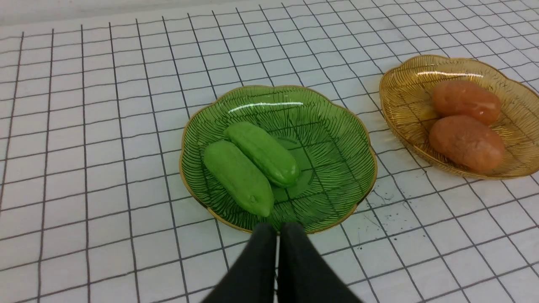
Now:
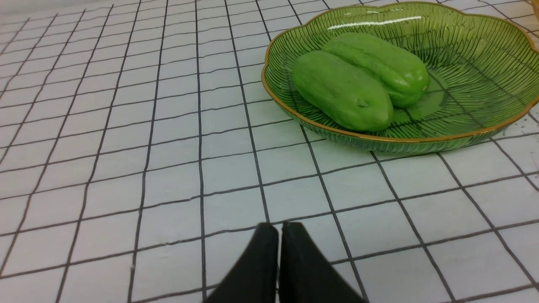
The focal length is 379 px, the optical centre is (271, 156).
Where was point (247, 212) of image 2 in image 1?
[171, 284]
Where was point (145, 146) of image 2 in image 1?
[83, 221]
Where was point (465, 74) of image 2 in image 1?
[329, 153]
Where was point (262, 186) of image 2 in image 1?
[181, 260]
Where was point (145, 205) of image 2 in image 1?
[91, 280]
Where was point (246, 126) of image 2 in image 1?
[167, 200]
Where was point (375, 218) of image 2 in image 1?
hidden
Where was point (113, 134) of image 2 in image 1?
[52, 208]
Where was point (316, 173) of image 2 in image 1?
[221, 247]
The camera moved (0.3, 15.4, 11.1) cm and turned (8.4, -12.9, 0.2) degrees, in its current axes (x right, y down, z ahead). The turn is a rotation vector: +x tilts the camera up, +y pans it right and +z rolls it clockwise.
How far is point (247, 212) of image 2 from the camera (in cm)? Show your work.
Same point in image 1: (171, 284)
Lens distortion: small
Corrected for the turn = (171, 284) rotated by (-8.4, 12.9, -0.2) degrees = (256, 344)
Parallax in y = 344 − 212 = 132 px
Pixels from centre = 344 − 156 = 188 px
Depth = (focal length × move down − pixels from centre × move ahead) / parallax = (379 × 15.4 − 188 × 11.1) / 132 = (5836.6 − 2086.8) / 132 = 3749.8 / 132 = 28.4 cm
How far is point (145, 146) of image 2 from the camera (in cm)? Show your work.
Same point in image 1: (83, 221)
Lens distortion: small
Corrected for the turn = (83, 221) rotated by (-8.4, 12.9, -0.2) degrees = (176, 273)
Parallax in y = 273 − 146 = 127 px
Pixels from centre = 273 − 156 = 117 px
Depth = (focal length × move down − pixels from centre × move ahead) / parallax = (379 × 15.4 − 117 × 11.1) / 127 = (5836.6 − 1298.7) / 127 = 4537.9 / 127 = 35.7 cm
